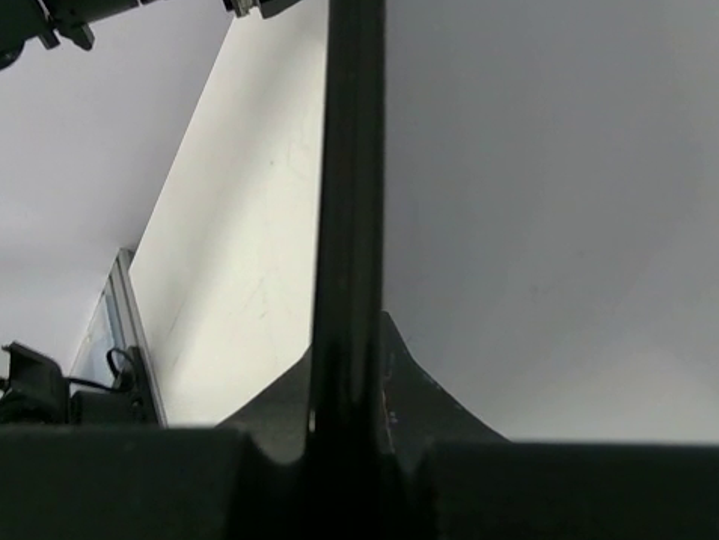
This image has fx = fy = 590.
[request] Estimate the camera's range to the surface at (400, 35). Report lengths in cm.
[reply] Around 39.8 cm
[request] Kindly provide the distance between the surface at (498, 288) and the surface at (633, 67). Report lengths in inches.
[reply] Around 4.5 in
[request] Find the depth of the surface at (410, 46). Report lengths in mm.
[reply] Around 385 mm
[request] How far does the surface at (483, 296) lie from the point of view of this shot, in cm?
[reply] Around 28.5 cm
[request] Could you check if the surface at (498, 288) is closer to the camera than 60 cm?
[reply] Yep
